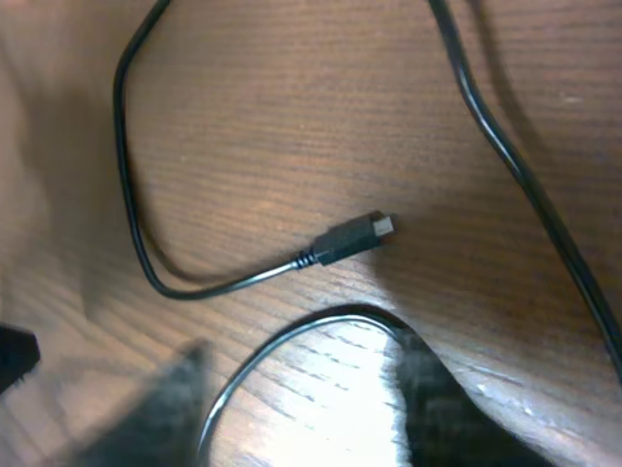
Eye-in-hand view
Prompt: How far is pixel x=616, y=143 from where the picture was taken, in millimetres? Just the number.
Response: 116

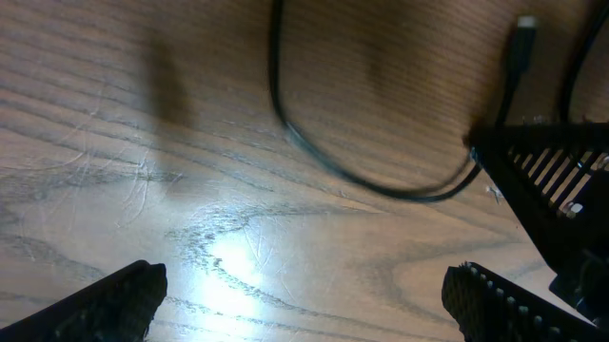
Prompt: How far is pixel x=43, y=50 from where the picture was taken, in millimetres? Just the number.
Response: 121

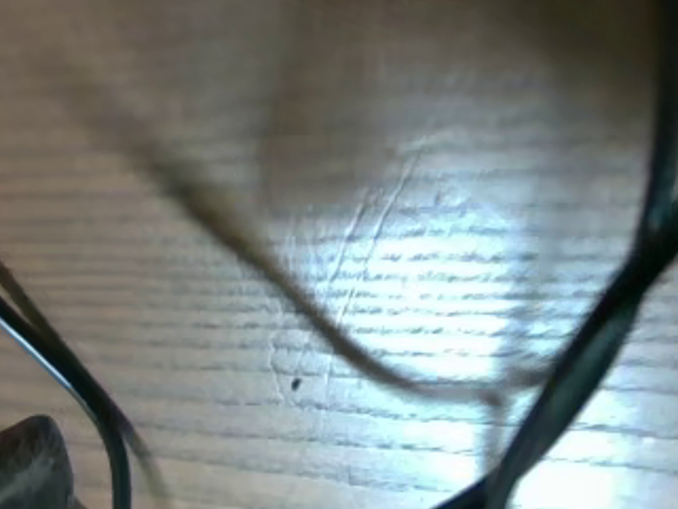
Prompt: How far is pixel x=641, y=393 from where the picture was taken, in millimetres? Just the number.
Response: 124

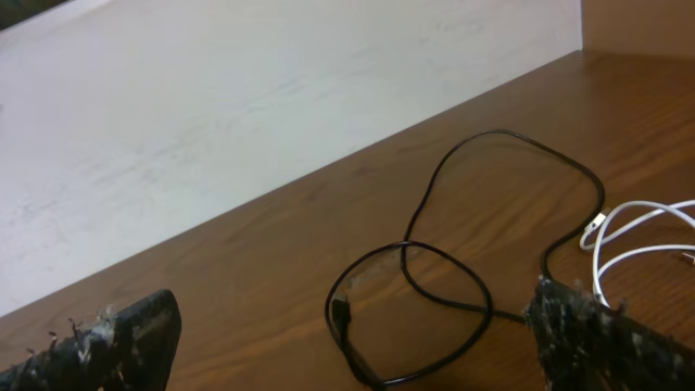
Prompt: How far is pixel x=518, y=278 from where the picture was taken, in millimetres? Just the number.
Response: 289

